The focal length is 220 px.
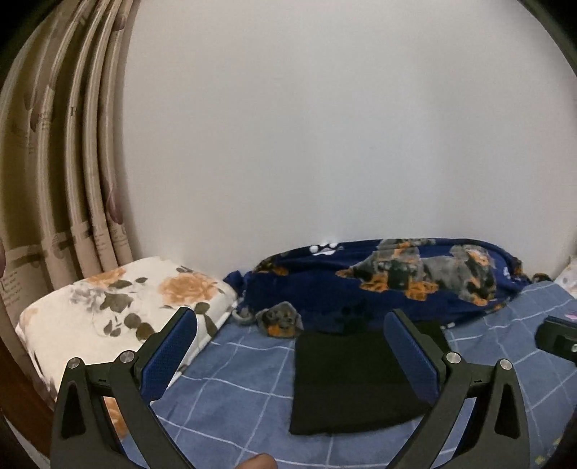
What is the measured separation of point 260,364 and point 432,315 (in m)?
0.386

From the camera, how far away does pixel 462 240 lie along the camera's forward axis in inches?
19.21

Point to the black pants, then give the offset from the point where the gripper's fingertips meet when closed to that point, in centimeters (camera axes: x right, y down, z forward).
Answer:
(355, 382), offset (11.0, 19.2, 17.1)

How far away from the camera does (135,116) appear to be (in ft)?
1.985

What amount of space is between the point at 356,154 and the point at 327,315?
405 mm

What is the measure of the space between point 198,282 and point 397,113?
0.743m

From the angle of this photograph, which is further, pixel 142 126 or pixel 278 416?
pixel 142 126

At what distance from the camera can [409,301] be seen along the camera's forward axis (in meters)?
0.411

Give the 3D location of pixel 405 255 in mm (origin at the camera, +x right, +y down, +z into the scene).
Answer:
(297, 28, 508)

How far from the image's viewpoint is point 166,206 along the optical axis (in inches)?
26.96

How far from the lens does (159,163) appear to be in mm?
643

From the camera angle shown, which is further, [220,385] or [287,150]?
[287,150]

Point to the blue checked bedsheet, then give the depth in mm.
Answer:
(234, 404), 310 mm

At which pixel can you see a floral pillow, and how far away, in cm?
[119,318], 38.5 cm

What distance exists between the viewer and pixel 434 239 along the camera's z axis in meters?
0.522

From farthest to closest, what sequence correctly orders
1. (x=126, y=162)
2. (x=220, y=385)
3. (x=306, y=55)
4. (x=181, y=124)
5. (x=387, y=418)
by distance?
(x=126, y=162) > (x=181, y=124) > (x=306, y=55) > (x=220, y=385) > (x=387, y=418)

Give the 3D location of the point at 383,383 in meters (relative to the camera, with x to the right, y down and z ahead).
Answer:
(0.155, 0.228, 0.287)

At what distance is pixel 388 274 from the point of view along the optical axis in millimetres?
469

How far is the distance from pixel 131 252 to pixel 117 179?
32.2 cm

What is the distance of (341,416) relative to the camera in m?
0.250
